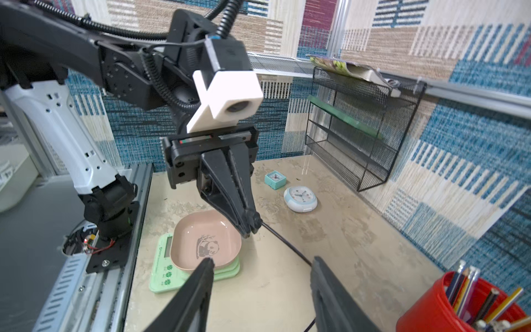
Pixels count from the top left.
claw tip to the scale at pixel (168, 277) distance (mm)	389
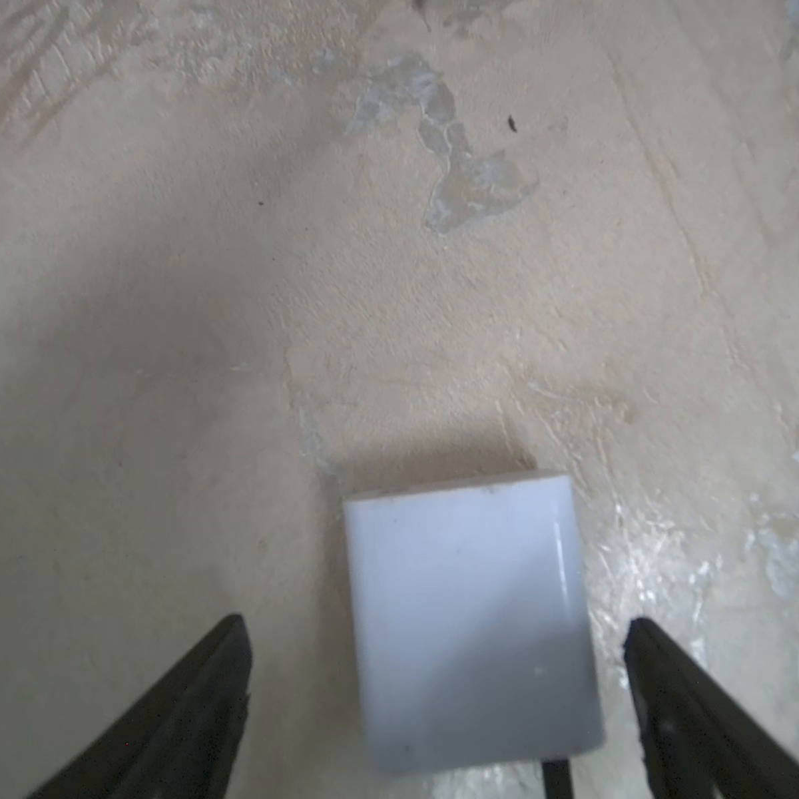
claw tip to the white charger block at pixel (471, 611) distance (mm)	10
